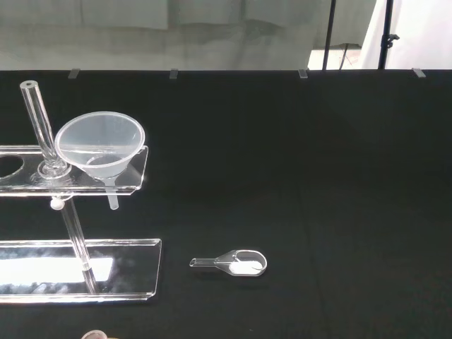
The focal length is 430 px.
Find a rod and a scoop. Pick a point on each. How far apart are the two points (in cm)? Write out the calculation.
Rod: pixel (332, 20), depth ≈ 129.2 cm
Scoop: pixel (239, 263), depth ≈ 60.0 cm
Difference in the image plane ≈ 64.5 cm
Depth difference = 129.2 - 60.0 = 69.2 cm
Total distance = √(difference in the image plane² + depth difference²) = √(64.5² + 69.2²) = 94.6 cm
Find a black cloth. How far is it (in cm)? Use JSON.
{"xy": [319, 172], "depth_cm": 76.4}
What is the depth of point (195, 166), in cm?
76.9
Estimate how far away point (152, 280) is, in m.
0.58
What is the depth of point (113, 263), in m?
0.60
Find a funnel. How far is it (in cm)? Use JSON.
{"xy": [99, 141], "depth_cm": 48.7}
